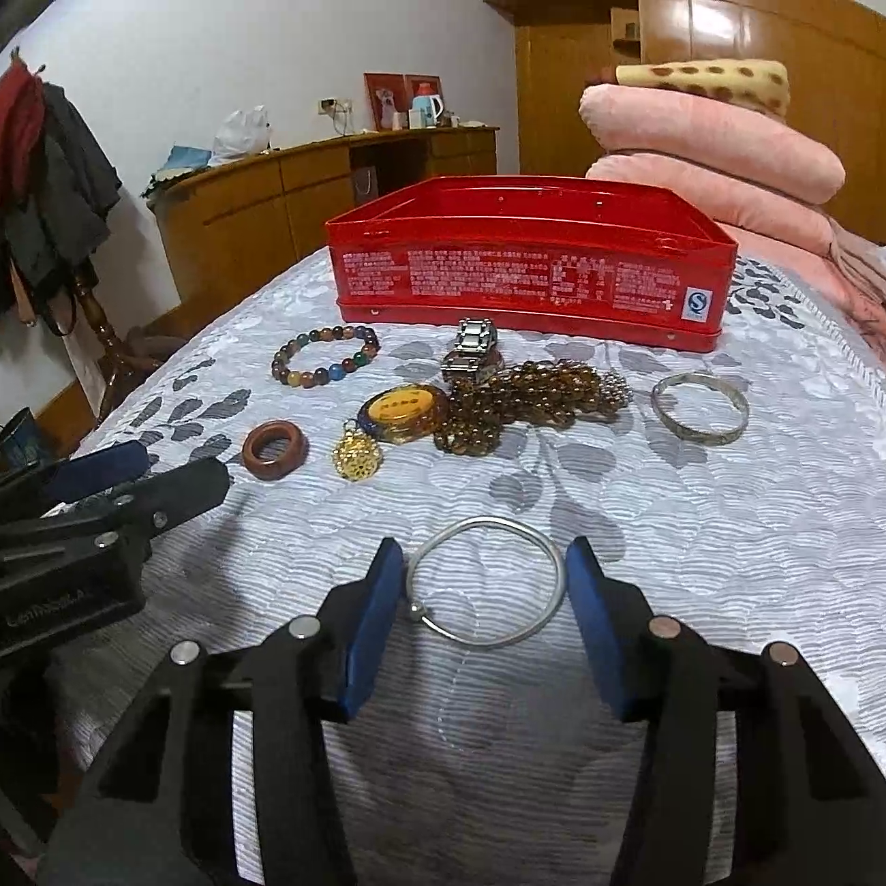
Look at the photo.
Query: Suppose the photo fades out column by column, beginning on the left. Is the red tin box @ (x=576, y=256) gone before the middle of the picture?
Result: no
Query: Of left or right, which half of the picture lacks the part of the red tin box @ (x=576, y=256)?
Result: left
